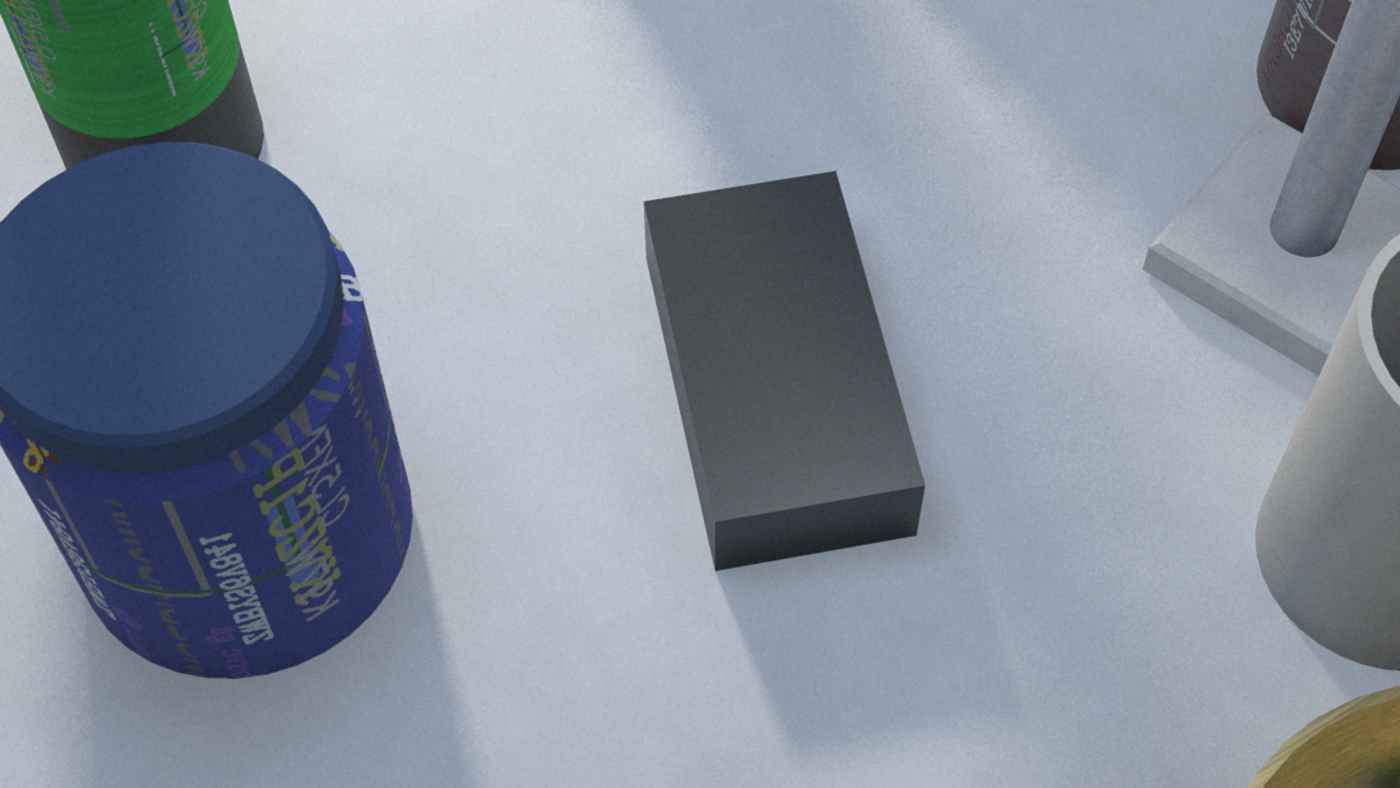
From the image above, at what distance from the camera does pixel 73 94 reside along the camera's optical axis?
58.6cm

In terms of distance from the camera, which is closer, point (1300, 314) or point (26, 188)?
point (1300, 314)

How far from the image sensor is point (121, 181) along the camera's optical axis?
1.614ft

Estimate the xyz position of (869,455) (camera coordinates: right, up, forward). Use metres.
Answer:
(0.044, -0.016, 0.560)

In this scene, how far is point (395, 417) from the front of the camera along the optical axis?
1.967 ft

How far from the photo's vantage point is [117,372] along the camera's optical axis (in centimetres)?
46.5

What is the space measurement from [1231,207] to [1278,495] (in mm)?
102

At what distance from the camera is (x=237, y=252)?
1.580 ft

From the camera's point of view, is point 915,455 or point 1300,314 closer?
point 915,455

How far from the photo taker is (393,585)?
22.52 inches

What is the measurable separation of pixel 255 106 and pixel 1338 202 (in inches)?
12.34

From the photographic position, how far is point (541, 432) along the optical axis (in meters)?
0.597

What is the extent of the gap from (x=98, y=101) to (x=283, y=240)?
0.439 feet

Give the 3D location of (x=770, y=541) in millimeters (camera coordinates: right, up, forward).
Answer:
(19, -39, 565)

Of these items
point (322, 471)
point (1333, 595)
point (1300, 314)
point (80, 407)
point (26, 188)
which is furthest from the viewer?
point (26, 188)

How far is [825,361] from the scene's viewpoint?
0.575m

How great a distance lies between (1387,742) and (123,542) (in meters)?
0.306
